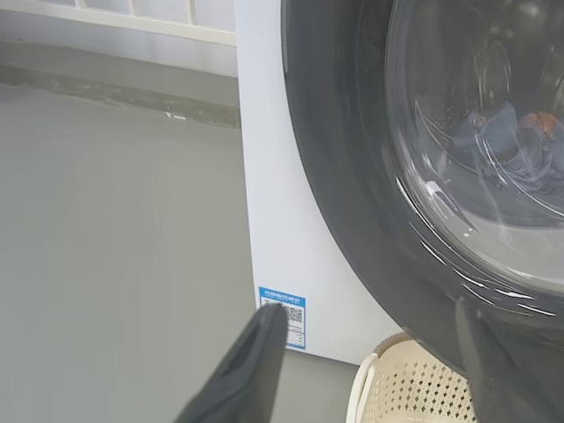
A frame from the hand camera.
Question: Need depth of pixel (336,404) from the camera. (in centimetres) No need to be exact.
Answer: The depth is 54 centimetres.

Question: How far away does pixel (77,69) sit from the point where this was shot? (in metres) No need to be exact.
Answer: Estimated at 1.29 metres.

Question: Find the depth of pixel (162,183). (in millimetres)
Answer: It's 968 millimetres away.

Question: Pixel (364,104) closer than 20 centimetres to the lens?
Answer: no

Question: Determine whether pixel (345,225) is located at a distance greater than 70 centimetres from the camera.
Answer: no

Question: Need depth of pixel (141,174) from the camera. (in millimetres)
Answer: Looks like 997 millimetres.

